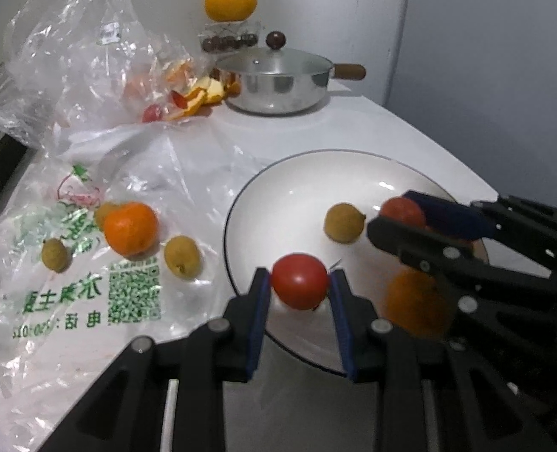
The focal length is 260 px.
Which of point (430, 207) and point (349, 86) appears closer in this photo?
point (430, 207)

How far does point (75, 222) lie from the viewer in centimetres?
18.6

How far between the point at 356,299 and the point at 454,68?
19.64 inches

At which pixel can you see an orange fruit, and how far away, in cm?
(230, 2), 31.2 cm

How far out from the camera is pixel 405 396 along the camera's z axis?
4.7cm

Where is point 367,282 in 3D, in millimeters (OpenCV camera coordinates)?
(54, 36, 152)

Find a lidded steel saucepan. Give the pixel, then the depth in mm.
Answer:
(277,85), 278 mm

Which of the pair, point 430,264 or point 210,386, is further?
point 430,264

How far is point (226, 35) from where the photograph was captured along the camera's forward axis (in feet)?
1.218

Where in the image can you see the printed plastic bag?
(66, 299)

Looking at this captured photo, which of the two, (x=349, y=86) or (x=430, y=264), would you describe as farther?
(x=349, y=86)

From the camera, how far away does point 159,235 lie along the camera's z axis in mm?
174

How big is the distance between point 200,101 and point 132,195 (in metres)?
0.173

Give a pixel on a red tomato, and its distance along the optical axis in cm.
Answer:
(299, 286), 10.9 cm

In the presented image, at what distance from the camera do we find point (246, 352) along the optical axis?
2.83 inches

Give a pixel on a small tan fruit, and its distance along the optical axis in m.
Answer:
[343, 221], 0.158 m

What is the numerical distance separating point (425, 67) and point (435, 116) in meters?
0.107

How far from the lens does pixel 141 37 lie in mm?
222

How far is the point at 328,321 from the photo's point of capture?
0.134m

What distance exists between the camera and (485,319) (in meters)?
0.056

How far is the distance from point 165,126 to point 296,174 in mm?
104

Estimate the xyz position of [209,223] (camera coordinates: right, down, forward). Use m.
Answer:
(-0.048, -0.002, 0.178)

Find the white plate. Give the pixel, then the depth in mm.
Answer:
(283, 189), 190 mm
